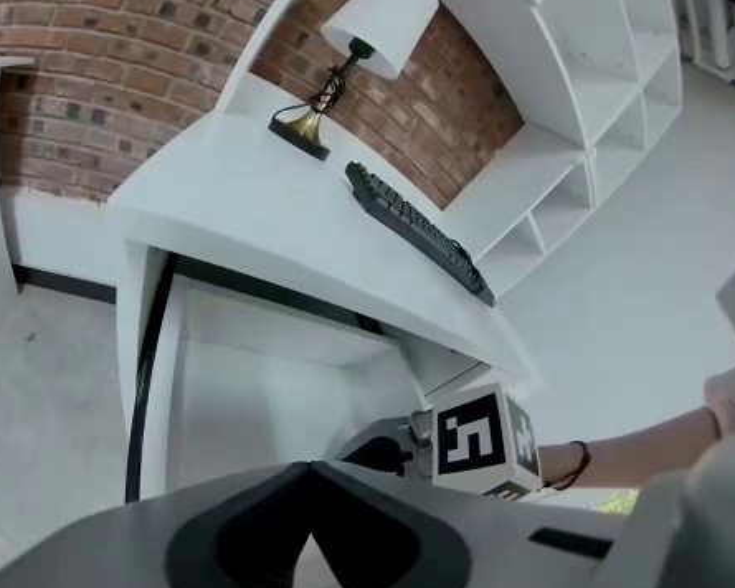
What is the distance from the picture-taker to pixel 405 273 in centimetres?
24.3

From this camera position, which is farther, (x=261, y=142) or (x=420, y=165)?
(x=420, y=165)

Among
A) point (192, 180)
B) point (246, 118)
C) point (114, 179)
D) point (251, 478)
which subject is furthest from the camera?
point (114, 179)

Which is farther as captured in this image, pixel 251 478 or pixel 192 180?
pixel 192 180

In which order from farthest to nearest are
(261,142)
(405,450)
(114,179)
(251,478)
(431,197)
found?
1. (431,197)
2. (114,179)
3. (261,142)
4. (405,450)
5. (251,478)

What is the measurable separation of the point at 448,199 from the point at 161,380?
1.020 meters

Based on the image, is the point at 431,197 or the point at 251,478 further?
the point at 431,197

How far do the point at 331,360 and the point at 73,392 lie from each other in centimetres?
82.1

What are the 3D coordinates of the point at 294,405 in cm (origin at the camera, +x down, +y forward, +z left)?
(14.2, 28.7, 9.0)

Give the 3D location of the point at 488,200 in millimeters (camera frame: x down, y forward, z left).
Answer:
(-288, 760, -371)

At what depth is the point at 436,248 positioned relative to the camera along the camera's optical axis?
1.366 feet

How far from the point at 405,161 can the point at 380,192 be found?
52.3cm

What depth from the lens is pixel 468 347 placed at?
246 mm

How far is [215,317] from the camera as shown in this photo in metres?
0.236

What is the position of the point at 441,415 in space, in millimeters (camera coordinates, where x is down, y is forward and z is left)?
(97, 193, -65)

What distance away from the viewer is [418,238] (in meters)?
0.387

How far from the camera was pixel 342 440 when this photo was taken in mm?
303

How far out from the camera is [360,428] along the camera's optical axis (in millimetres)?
341

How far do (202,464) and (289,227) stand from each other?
22.4 cm

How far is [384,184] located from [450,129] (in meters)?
0.538

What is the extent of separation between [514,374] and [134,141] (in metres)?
0.970

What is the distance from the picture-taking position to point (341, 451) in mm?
247

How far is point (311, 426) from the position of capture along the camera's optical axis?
0.283 metres
